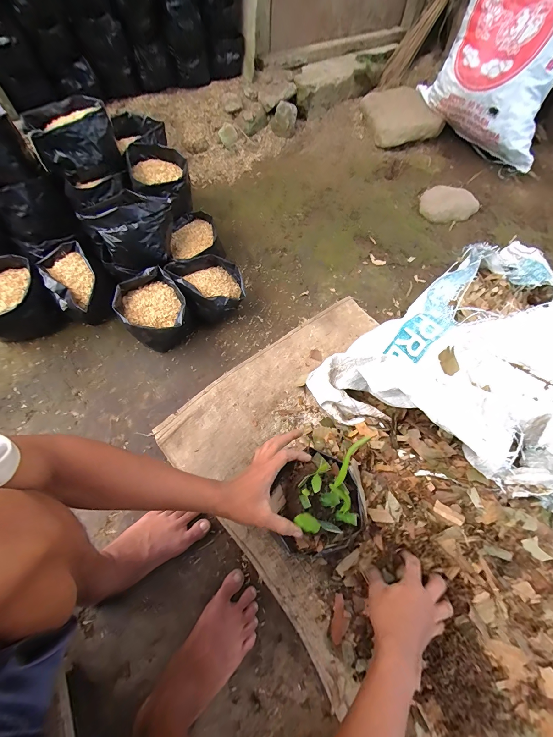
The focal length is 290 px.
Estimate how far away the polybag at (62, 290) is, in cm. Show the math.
Edge pixels: (54, 248), (106, 321)
Physical size ~ 22.3 cm
Apparent size = sqrt((106 - 54)**2 + (321 - 248)**2) = 90 px
Depth = focal length * physical size / apparent size = 290 * 22.3 / 90 = 71.9 cm
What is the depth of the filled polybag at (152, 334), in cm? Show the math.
Edge pixels: (126, 280), (175, 347)
Physical size ~ 20.0 cm
Apparent size = sqrt((175 - 126)**2 + (347 - 280)**2) = 83 px
Depth = focal length * physical size / apparent size = 290 * 20.0 / 83 = 69.9 cm
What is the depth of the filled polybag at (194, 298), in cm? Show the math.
Edge pixels: (173, 261), (215, 324)
Physical size ~ 19.3 cm
Apparent size = sqrt((215 - 173)**2 + (324 - 261)**2) = 76 px
Depth = focal length * physical size / apparent size = 290 * 19.3 / 76 = 73.6 cm
